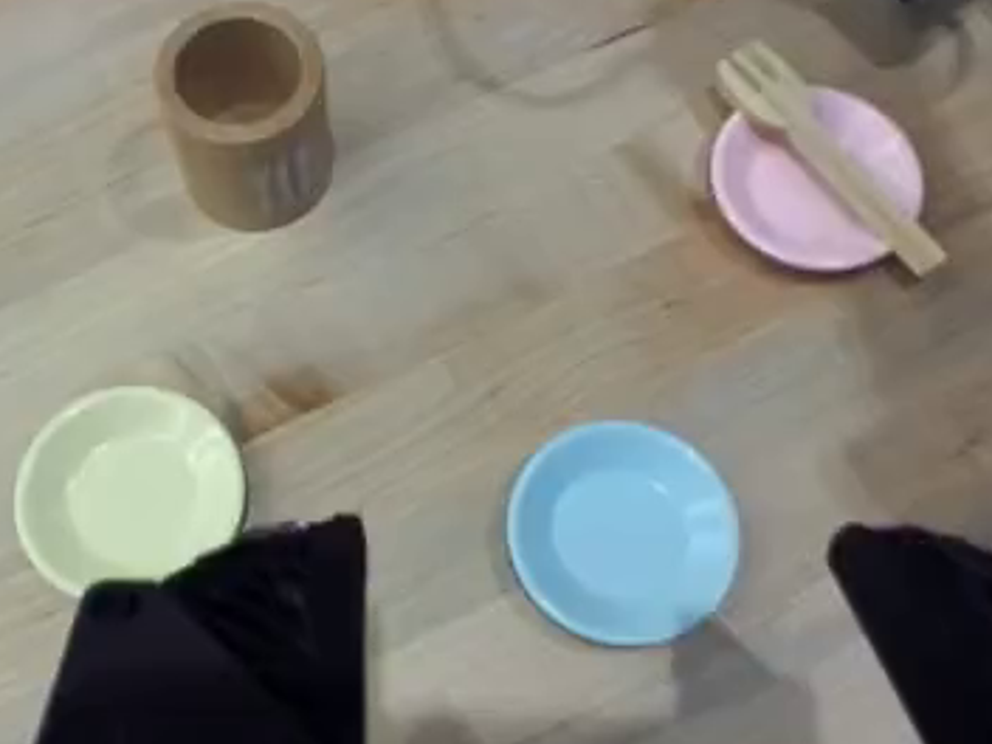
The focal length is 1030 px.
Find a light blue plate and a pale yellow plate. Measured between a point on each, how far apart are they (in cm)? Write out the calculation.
Light blue plate: at (621, 528), depth: about 35.8 cm
Pale yellow plate: at (131, 488), depth: about 36.3 cm
Gap across the image: about 17.3 cm
Depth gap = 36.3 - 35.8 = 0.5 cm
Straight-line distance = sqrt(gap across the image^2 + depth gap^2) = sqrt(17.3^2 + 0.5^2) = 17.3 cm
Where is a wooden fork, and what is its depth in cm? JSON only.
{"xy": [838, 156], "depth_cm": 38.6}
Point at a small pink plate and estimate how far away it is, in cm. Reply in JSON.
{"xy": [773, 198], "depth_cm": 39.5}
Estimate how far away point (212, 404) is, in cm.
37.7
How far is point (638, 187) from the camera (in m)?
0.40
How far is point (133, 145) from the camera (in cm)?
40.9
